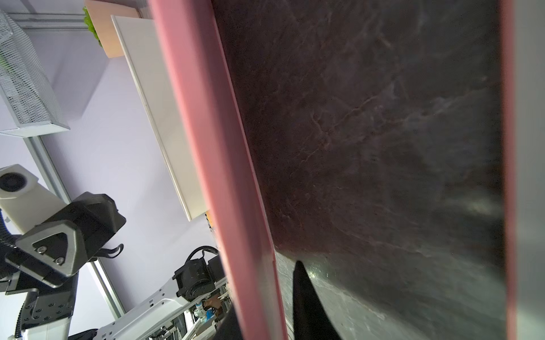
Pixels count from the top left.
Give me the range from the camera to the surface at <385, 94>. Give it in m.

Roughly 0.082 meters from the viewpoint.

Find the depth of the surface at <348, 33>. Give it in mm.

87 millimeters, roughly.

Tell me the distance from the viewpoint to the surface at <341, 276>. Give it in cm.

Approximately 15.1 centimeters.

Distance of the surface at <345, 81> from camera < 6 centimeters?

no

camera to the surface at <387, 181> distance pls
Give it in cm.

About 9.4 centimeters.

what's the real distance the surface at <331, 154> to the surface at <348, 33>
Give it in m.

approx 0.059 meters

